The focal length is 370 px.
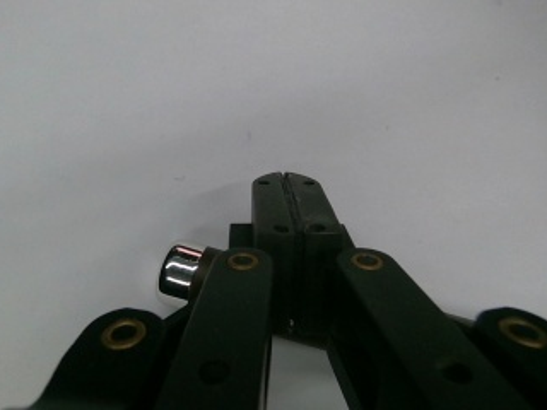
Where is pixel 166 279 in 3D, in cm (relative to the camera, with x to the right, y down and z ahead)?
(-2.5, 1.8, 8.7)

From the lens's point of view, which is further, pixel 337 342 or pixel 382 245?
pixel 382 245

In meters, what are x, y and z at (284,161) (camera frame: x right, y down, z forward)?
(0.004, -0.015, 0.132)

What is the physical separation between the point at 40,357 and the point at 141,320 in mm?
72

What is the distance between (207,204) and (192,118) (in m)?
0.034

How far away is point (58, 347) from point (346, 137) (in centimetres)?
11.7

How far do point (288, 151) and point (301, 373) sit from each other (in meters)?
0.073

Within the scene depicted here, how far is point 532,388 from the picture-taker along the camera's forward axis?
5.2 cm

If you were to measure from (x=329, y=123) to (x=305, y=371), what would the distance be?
8.5 cm

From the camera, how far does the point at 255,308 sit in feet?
0.199

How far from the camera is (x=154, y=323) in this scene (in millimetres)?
60

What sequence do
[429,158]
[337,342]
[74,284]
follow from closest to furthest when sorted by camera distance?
[337,342]
[74,284]
[429,158]

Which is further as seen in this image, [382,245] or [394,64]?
[394,64]

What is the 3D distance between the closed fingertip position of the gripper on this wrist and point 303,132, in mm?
38

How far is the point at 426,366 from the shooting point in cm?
5.0

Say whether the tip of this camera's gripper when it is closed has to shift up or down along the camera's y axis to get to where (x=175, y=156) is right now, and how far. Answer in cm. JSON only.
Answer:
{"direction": "up", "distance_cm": 1.9}

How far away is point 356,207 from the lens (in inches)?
5.04

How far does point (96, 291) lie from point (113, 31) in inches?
4.10

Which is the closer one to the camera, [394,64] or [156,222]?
[156,222]

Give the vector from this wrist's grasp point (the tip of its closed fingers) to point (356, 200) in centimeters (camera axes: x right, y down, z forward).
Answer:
(2.3, -0.3, 1.7)

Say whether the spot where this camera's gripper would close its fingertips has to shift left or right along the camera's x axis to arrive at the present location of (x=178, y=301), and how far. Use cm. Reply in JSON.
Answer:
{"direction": "left", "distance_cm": 3.4}

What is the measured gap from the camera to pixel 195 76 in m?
0.143

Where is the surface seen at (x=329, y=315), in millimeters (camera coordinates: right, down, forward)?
(12, 24, 80)

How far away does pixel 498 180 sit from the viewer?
13.3 centimetres

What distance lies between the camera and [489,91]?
0.145m

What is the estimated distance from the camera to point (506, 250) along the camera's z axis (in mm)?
125

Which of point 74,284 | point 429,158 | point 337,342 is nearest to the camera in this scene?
point 337,342
